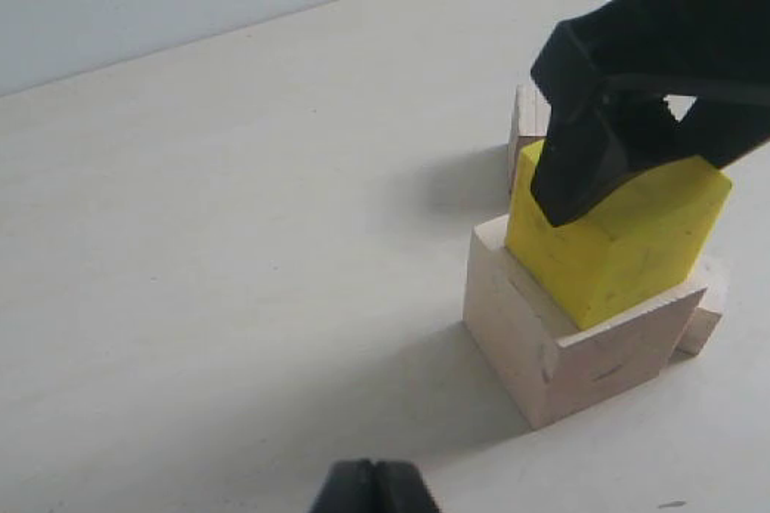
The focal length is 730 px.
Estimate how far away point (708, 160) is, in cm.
28.2
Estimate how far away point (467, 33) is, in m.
0.587
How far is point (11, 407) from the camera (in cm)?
40.1
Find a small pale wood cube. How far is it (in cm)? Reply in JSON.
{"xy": [557, 368], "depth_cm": 33.3}
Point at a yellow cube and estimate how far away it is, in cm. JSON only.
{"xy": [636, 244], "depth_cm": 28.3}
